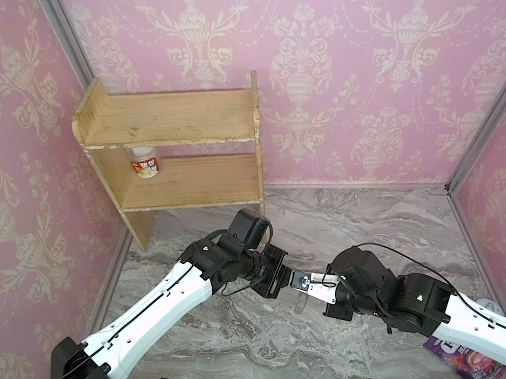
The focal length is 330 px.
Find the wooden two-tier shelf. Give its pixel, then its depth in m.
(181, 150), 1.157 m
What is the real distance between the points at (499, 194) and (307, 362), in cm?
78.5
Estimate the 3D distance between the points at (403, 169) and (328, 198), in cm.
29.9
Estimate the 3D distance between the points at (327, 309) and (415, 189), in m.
0.809
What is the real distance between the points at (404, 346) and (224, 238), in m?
0.586
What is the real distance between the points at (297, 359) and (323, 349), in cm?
7.3
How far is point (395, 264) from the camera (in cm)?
101.8
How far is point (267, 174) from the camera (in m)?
1.231
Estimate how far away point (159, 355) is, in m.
0.845
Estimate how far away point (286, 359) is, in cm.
83.4
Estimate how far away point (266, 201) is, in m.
1.188
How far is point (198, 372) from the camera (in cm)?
81.8
